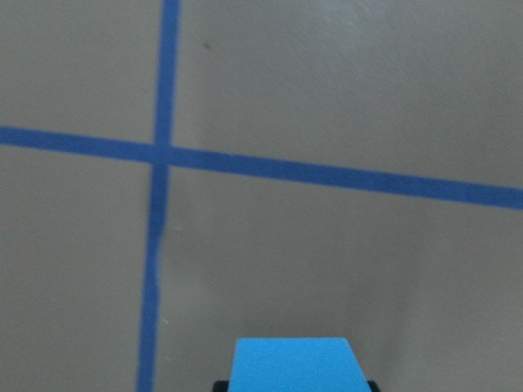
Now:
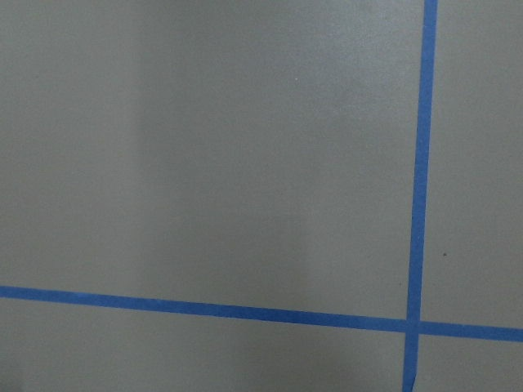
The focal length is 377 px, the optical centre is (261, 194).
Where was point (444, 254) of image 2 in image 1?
[202, 47]
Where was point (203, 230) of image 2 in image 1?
out of view
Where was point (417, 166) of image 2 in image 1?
out of view
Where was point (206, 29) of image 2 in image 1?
out of view
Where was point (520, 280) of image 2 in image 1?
[306, 89]
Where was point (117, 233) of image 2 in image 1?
out of view
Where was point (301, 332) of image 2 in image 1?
[2, 155]
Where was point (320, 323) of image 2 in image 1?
[28, 143]
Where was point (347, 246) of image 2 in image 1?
[69, 32]
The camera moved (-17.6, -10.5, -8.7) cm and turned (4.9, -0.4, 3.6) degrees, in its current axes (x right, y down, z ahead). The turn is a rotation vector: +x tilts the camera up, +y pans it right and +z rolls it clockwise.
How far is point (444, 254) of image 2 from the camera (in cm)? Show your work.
In image 1: (202, 47)
Lens distortion: small
With the camera's turn undone = (202, 47) rotated by (-4.9, 0.4, -3.6) degrees = (198, 87)
Shift in x = 198 - 444 = -246 px
Pixels from centre = 198 - 261 = -63 px
Depth = (focal length * move right - pixels from centre * move ahead) / shift = (377 * (-17.6) - (-63) * (-8.7)) / (-246) = (-6635.2 - 548.1) / (-246) = -7183.3 / (-246) = 29.2 cm
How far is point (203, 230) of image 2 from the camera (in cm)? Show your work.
In image 1: out of view, so can't triangulate
Estimated depth: about 31.0 cm
